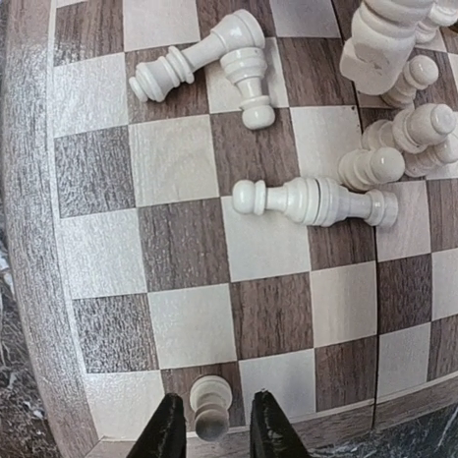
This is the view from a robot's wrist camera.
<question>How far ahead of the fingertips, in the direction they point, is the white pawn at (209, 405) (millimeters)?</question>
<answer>5 millimeters</answer>
